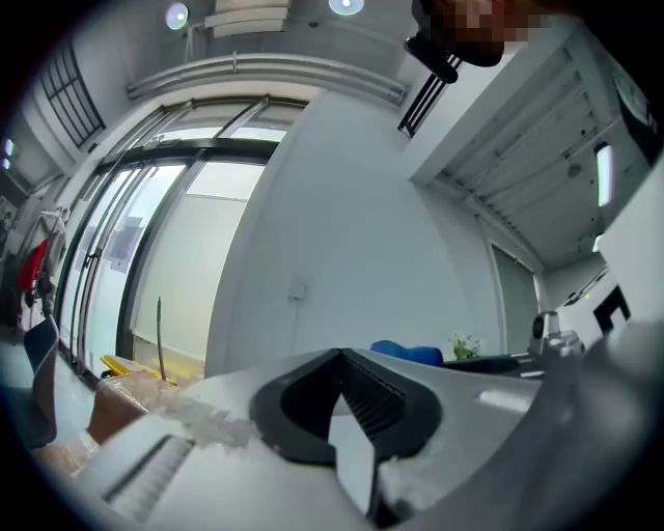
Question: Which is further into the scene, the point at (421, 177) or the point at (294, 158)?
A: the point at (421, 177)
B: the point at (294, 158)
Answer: A: the point at (421, 177)

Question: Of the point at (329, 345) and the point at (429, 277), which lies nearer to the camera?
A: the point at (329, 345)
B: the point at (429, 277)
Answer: A: the point at (329, 345)

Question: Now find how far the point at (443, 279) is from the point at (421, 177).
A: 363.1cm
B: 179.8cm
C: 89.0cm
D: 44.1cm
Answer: C: 89.0cm

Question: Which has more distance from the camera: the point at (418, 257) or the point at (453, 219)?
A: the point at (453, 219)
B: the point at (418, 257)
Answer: A: the point at (453, 219)

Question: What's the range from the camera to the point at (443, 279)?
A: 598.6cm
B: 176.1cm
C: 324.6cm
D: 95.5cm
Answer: D: 95.5cm

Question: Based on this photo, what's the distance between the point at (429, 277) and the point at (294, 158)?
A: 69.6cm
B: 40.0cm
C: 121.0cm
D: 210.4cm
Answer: C: 121.0cm

